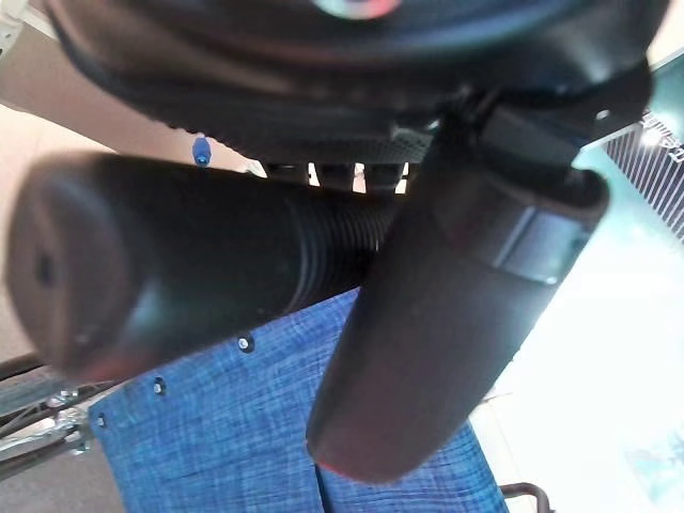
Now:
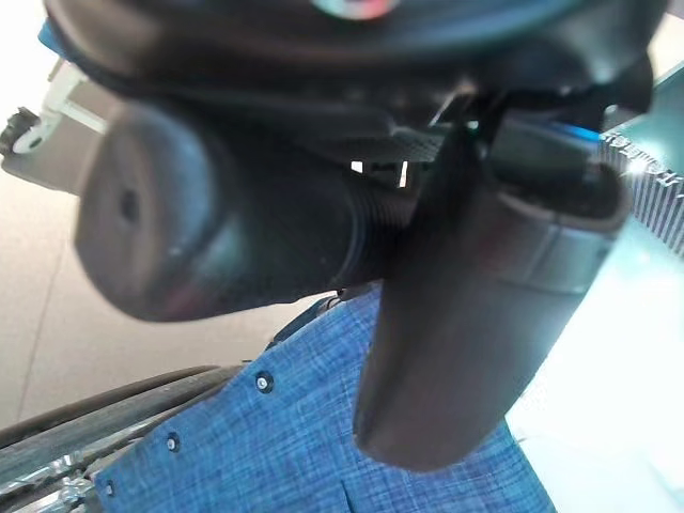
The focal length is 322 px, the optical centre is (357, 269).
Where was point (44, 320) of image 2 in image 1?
hidden
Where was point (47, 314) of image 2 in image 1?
hidden
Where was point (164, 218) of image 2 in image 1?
moved
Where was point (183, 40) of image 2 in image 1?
on the gripper
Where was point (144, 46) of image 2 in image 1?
on the gripper
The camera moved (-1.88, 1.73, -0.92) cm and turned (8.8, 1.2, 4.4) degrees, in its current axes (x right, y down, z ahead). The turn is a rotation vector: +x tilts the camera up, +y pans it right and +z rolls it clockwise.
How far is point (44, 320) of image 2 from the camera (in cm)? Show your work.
In image 1: hidden, so can't triangulate
Depth ≈ 60.0 cm
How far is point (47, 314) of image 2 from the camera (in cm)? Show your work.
In image 1: hidden, so can't triangulate
Depth ≈ 60.8 cm
